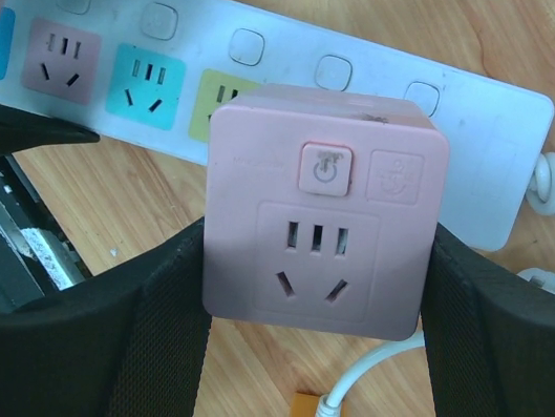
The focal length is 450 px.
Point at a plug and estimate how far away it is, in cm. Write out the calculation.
Location: (329, 159)
Edges: (206, 195), (435, 224)
Size in the image = sqrt((435 - 206)^2 + (224 - 195)^2) = 231 px
Real size: about 5.8 cm
Depth = focal length * real size / size in the image = 450 * 5.8 / 231 = 11.3 cm
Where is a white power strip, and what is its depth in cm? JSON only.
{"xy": [123, 51], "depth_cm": 20.7}
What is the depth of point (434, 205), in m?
0.111
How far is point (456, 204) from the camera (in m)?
0.201
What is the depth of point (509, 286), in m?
0.087
